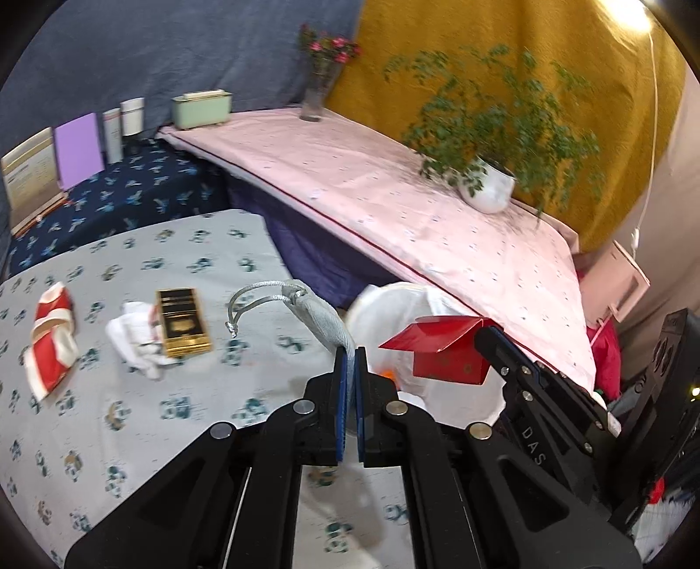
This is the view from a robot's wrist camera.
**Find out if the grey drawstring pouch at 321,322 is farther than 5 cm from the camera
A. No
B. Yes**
B.

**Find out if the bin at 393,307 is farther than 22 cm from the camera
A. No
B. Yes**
B.

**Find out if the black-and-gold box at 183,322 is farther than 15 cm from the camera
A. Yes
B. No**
A.

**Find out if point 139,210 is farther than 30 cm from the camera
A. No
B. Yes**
B.

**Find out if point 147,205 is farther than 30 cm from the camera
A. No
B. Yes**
B.

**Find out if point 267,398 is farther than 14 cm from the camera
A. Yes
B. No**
A.

